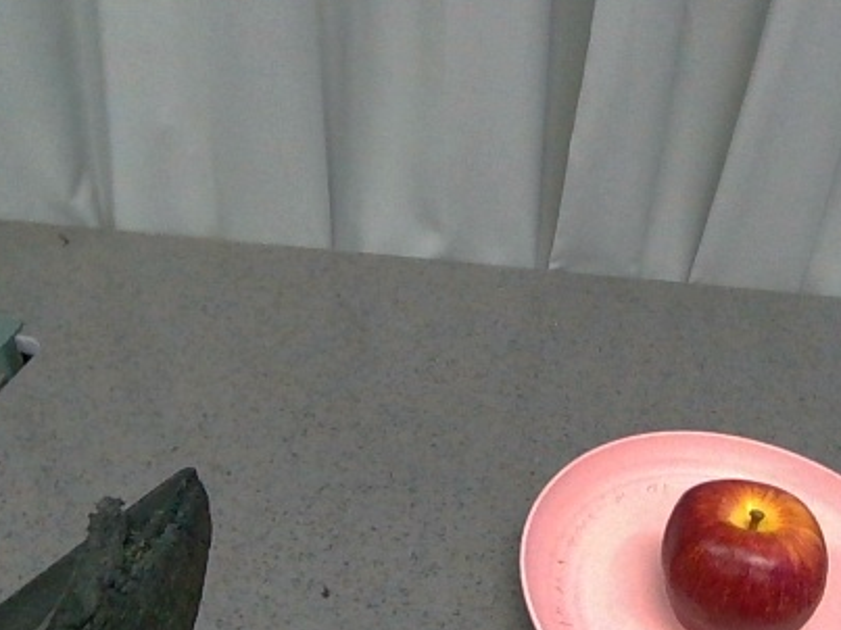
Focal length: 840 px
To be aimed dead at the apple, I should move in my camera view down.
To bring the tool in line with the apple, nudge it right.
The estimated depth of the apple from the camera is 38.6 cm.
